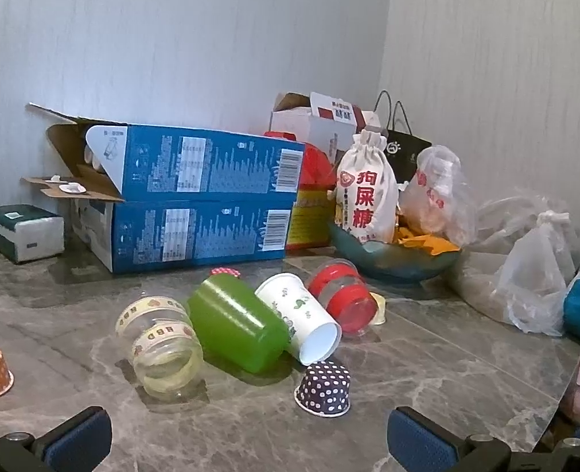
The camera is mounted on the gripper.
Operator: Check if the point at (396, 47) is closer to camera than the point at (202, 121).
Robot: no
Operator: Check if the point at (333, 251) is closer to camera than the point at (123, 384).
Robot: no
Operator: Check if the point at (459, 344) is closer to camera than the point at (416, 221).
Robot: yes
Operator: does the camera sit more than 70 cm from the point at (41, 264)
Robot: no
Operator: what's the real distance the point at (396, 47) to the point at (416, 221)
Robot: 68.0 cm
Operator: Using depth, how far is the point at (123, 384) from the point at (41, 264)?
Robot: 31.9 cm
